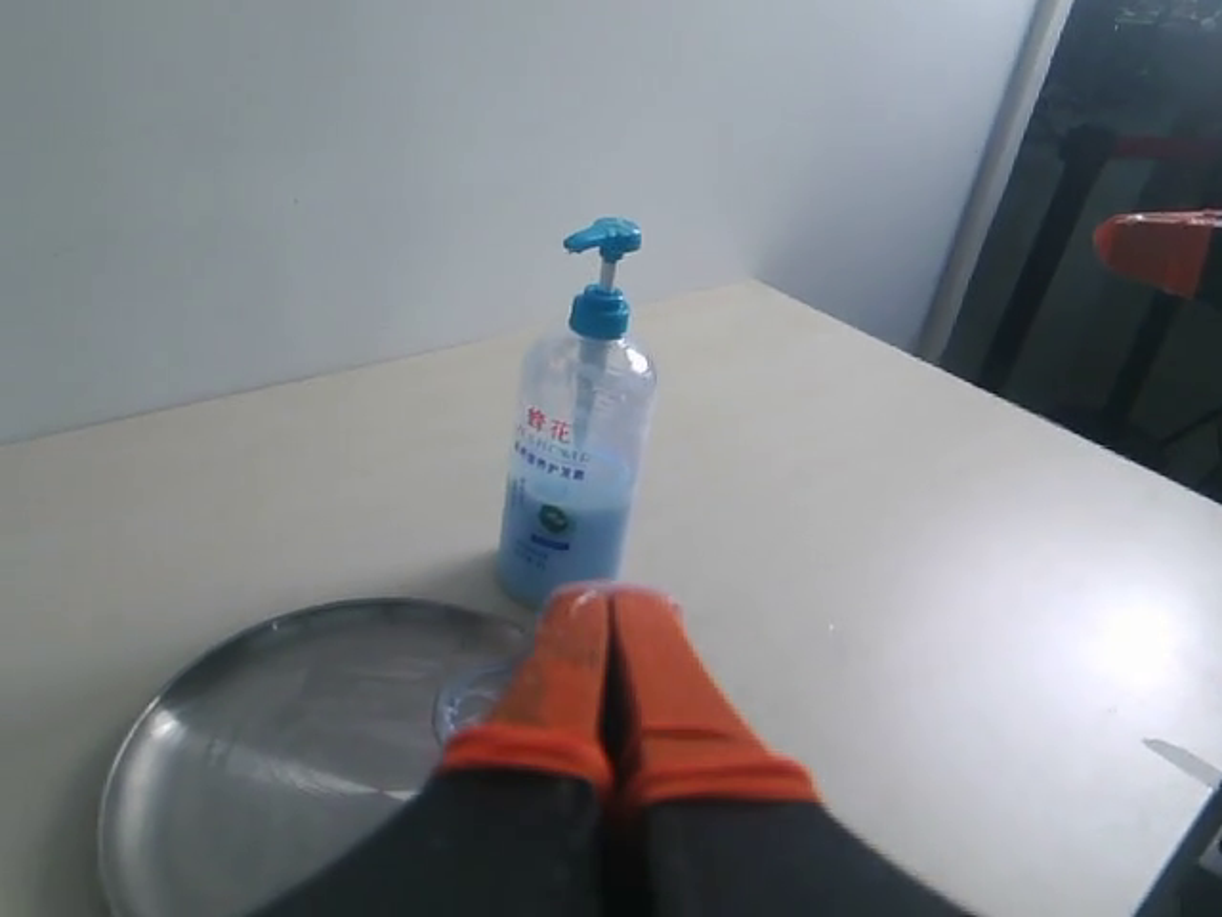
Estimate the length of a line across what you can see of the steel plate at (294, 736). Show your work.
Real size ≈ 22.9 cm
Edges: (104, 880), (464, 610)
Size in the image = √((464 − 104)² + (880 − 610)²) = 450 px
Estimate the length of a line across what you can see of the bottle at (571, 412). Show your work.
Real size ≈ 7.9 cm
Edges: (517, 404), (647, 424)
Size in the image = √((647 − 517)² + (424 − 404)²) = 132 px
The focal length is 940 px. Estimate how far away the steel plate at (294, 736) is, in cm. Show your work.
Depth = focal length × real size ÷ size in the image = 940 × 22.9 ÷ 450 = 47.8 cm
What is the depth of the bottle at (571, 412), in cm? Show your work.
Depth = focal length × real size ÷ size in the image = 940 × 7.9 ÷ 132 = 56.3 cm
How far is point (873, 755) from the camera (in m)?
0.545
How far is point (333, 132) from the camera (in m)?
0.735
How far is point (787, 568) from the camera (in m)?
0.687
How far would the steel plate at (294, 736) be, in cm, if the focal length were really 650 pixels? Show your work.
Depth = focal length × real size ÷ size in the image = 650 × 22.9 ÷ 450 = 33.1 cm
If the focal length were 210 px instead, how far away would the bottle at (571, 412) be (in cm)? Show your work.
Depth = focal length × real size ÷ size in the image = 210 × 7.9 ÷ 132 = 12.6 cm
